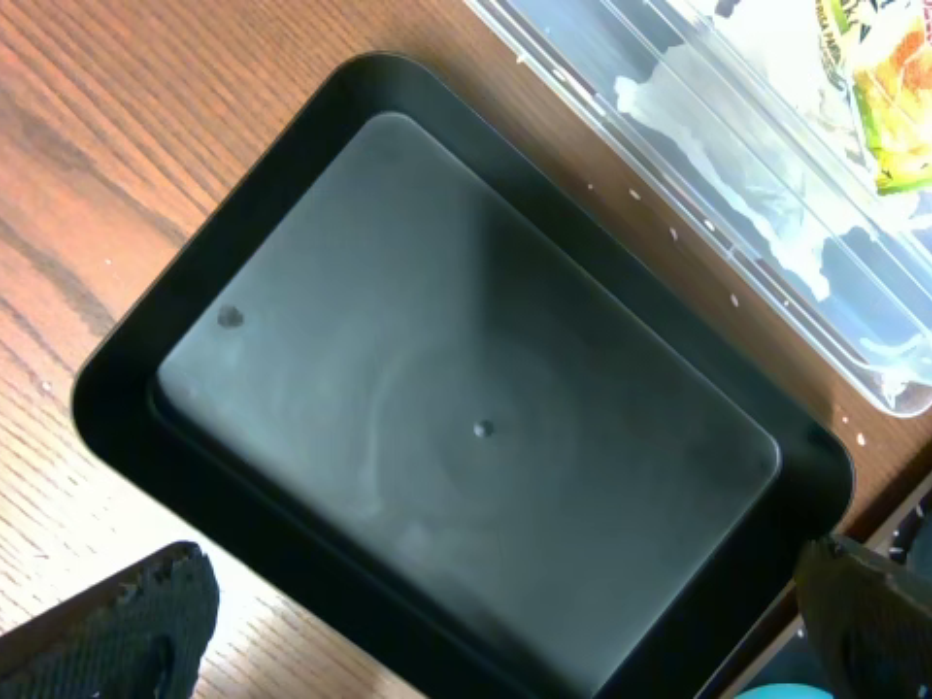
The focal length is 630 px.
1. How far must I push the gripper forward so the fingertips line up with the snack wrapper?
I'd say 196 millimetres.
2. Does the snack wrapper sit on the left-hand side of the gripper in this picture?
no
